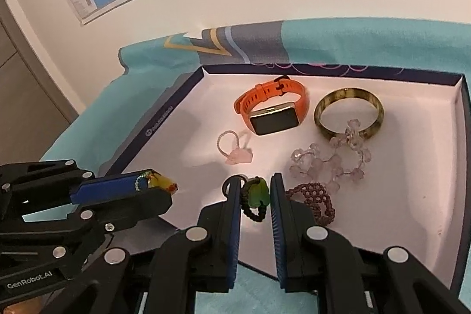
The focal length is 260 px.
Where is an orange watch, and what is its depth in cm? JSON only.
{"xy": [286, 115], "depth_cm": 22.9}
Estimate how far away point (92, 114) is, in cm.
43.9
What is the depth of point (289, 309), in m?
0.130
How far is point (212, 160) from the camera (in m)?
0.244
